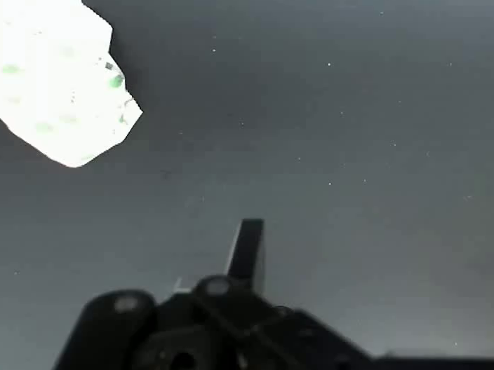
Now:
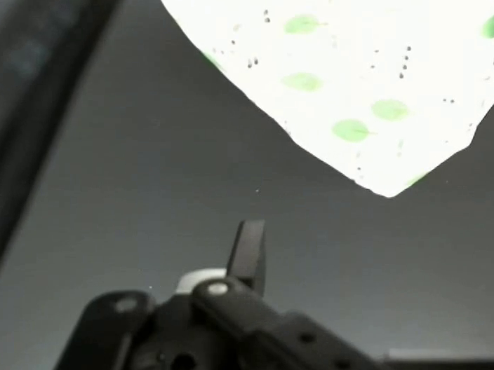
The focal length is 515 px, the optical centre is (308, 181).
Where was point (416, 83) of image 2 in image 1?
[80, 106]
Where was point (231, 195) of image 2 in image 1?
out of view
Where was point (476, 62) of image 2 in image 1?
[111, 98]
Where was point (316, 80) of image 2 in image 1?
[21, 98]
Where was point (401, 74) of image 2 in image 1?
[72, 100]
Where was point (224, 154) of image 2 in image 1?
out of view
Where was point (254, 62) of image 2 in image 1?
out of view
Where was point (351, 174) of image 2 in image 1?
[47, 152]
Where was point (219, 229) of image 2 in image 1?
out of view
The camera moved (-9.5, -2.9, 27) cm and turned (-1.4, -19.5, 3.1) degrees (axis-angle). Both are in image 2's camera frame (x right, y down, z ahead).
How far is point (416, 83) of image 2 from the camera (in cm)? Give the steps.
Match in image 1: (80, 106)
Lens distortion: small
With the camera's turn undone = (80, 106) rotated by (1.4, 19.5, -3.1) degrees = (264, 107)
Parallax in x = 264 − 416 = -152 px
Pixels from centre = 264 − 308 = -44 px
Depth = (focal length × move right − pixels from centre × move ahead) / parallax = (515 × (-9.5) − (-44) × 27) / (-152) = (-4892.5 − (-1188)) / (-152) = -3704.5 / (-152) = 24.4 cm
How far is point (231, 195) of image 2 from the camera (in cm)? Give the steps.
Match in image 1: out of view, so can't triangulate
Depth ≈ 31.8 cm
